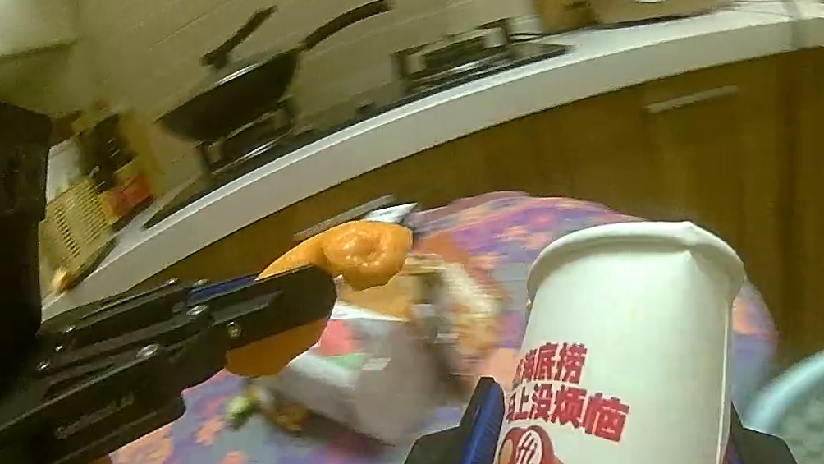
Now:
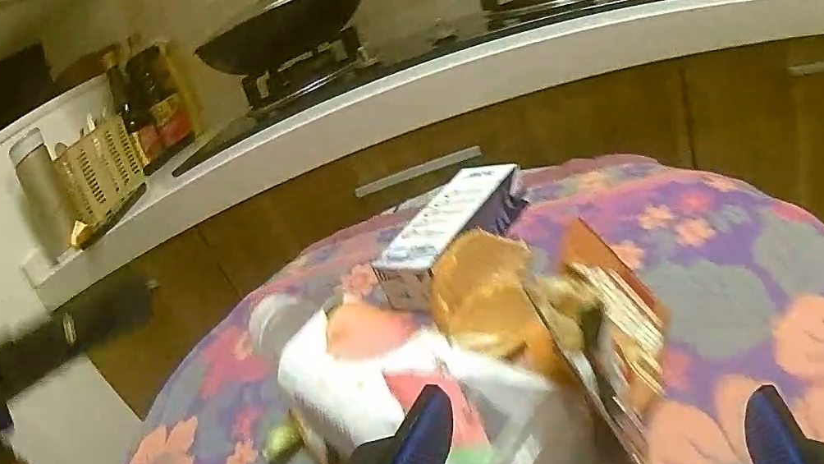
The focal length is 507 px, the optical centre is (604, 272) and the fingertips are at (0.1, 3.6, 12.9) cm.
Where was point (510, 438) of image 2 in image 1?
[369, 349]
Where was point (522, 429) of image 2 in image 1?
[377, 344]
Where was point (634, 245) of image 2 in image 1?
[495, 254]
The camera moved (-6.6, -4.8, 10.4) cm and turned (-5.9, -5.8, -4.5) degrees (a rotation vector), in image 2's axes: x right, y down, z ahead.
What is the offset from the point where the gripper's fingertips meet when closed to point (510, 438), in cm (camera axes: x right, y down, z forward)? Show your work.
In image 1: (369, 349)
Lens distortion: significant, but it mostly cancels in the depth
Without the rotation = (369, 349) rotated by (5.9, 5.8, 4.5) degrees = (427, 278)
Shift in y = 278 - 438 = -160 px
Pixels from centre = 278 - 272 = 6 px
Depth = (focal length * move down - pixels from centre * move ahead) / shift = (507 * (-4.8) - 6 * 10.4) / (-160) = (-2433.6 - 62.4) / (-160) = -2496 / (-160) = 15.6 cm
Right of the camera ~ -3.1 cm
Down from the camera ~ 5.4 cm
Offset = (right, down, depth) - fingertips = (-3.1, 5.4, 15.6) - (0.1, 3.6, 12.9) = (-3.2, 1.8, 2.7) cm
Would closing now pinch that exact spot? no
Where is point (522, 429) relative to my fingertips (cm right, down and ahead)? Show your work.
In image 1: (377, 344)
Lens distortion: significant, but it mostly cancels in the depth
Without the rotation = (377, 344) rotated by (5.9, 5.8, 4.5) degrees = (435, 274)
Shift in y = 274 - 429 = -155 px
Pixels from centre = 274 - 272 = 2 px
Depth = (focal length * move down - pixels from centre * move ahead) / shift = (507 * (-4.8) - 2 * 10.4) / (-155) = (-2433.6 - 20.8) / (-155) = -2454.4 / (-155) = 15.8 cm
Right of the camera ~ -2.7 cm
Down from the camera ~ 5.1 cm
Offset = (right, down, depth) - fingertips = (-2.7, 5.1, 15.8) - (0.1, 3.6, 12.9) = (-2.8, 1.5, 2.9) cm
Would closing now pinch that exact spot? no
